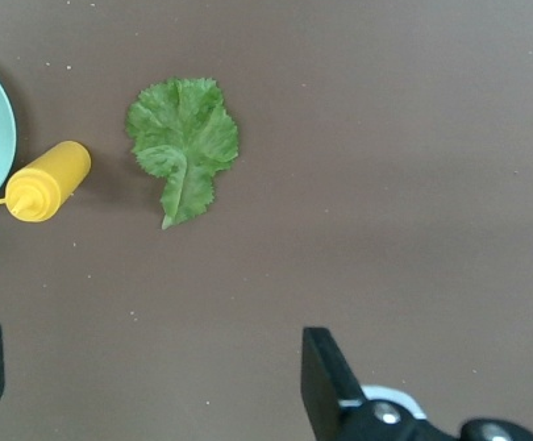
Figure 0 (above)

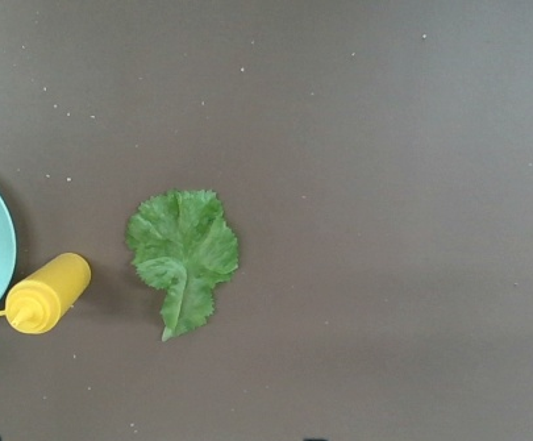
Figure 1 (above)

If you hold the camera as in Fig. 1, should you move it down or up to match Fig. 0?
down
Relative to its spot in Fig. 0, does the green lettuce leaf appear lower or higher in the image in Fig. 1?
lower
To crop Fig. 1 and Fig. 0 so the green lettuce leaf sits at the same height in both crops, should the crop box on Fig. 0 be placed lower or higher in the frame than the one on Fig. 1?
higher
